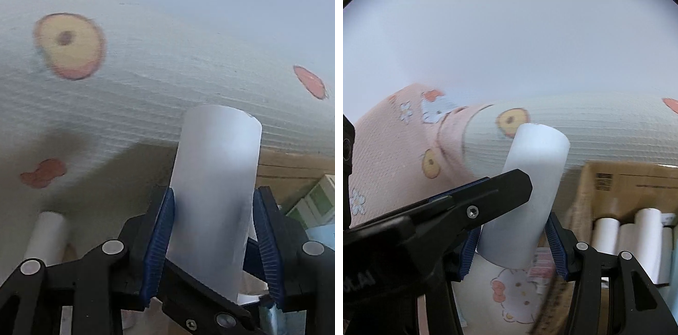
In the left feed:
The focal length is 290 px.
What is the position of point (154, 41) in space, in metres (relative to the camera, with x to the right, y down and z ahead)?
(-0.013, -0.103, 0.221)

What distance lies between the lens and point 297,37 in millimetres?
341

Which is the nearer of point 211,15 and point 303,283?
point 303,283

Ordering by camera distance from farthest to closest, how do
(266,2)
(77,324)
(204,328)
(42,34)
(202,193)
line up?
(266,2)
(42,34)
(202,193)
(204,328)
(77,324)

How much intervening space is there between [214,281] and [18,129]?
0.21 m

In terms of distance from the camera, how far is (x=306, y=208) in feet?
1.14

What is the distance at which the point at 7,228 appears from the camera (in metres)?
0.29

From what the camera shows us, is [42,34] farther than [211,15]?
No

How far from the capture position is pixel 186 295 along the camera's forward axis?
102mm

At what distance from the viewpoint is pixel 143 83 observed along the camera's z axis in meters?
0.23

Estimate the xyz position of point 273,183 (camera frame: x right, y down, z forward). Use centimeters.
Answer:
(12.0, 2.0, 31.2)

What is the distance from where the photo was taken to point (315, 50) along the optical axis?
1.193ft

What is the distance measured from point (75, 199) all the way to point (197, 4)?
265 mm

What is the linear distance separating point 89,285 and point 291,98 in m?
0.28

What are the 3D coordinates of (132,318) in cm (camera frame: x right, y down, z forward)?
(-4.9, 18.3, 31.2)

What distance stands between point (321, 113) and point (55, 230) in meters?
0.34

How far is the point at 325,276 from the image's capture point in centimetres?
6.9

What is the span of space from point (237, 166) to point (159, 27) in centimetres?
15.6

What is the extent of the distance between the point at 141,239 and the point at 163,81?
0.17 m

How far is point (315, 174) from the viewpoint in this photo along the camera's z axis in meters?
0.33

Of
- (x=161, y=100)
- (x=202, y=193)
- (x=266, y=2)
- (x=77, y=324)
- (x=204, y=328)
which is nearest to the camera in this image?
(x=77, y=324)

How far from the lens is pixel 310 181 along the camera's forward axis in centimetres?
33.2

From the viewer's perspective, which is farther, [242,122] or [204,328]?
[242,122]
